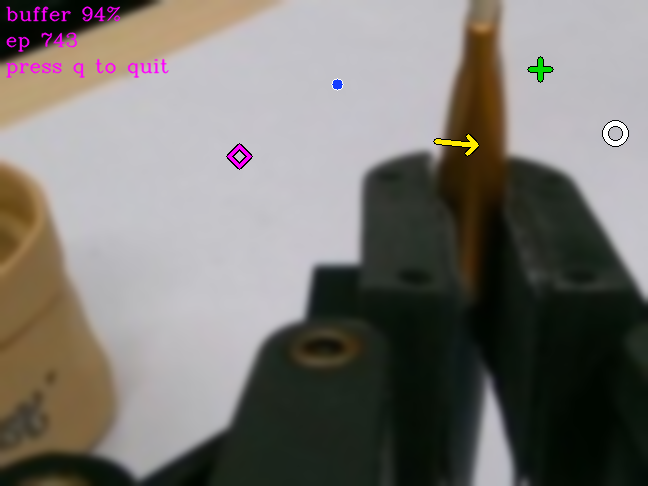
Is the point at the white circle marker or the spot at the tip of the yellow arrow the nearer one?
The spot at the tip of the yellow arrow.

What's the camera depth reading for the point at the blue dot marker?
About 0.400 m.

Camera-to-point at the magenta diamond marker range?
About 0.361 m.

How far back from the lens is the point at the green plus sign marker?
About 0.395 m.

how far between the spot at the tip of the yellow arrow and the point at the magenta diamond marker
About 0.270 m.

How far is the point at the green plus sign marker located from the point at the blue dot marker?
About 0.101 m.

